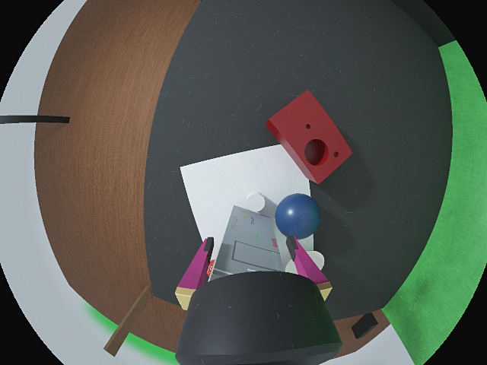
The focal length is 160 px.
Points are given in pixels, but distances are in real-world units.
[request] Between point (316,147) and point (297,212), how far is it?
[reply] 9.7 centimetres
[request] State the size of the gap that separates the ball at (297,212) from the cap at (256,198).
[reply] 1.9 centimetres
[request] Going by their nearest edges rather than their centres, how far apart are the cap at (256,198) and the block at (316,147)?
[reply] 7.2 centimetres
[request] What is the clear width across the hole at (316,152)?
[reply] 3.5 centimetres
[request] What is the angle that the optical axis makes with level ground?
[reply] 78°
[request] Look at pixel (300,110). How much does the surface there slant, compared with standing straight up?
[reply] 90°
